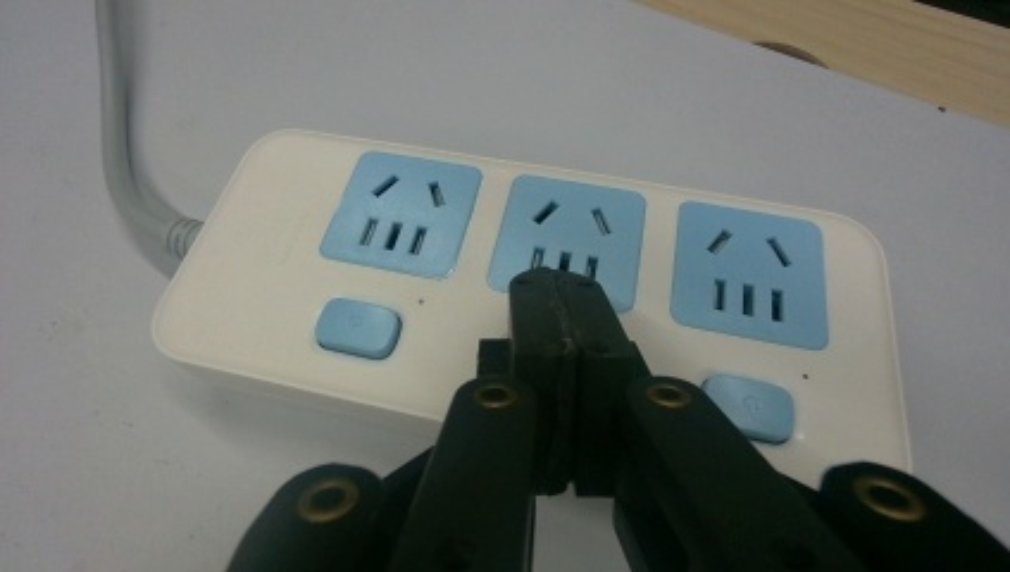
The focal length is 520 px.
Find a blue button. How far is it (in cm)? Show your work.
Position in the image: (358, 325)
Edges: (318, 319), (396, 337)
Size in the image = √((396 - 318)² + (337 - 319)²) = 80 px
True size ≈ 1.9 cm
Distance from the camera = focal length × true size / size in the image = 520 × 1.9 / 80 = 12.3 cm
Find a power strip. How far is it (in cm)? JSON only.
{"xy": [334, 299], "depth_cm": 11.8}
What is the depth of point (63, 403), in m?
0.140
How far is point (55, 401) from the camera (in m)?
0.141
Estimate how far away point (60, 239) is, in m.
0.166
